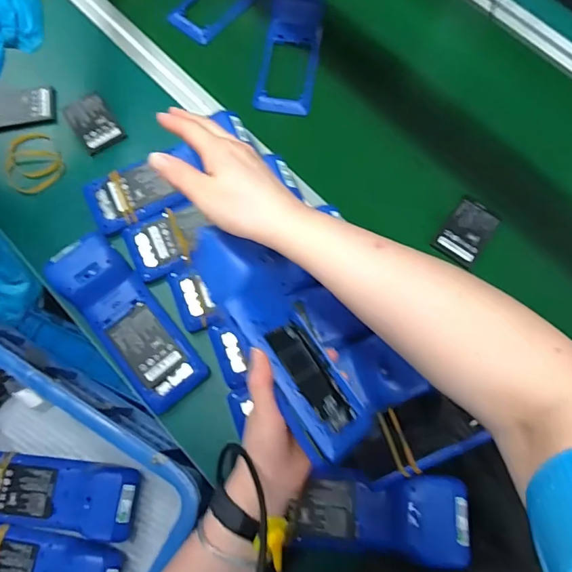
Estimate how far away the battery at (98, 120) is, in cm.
64.9
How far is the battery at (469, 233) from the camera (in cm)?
59.6
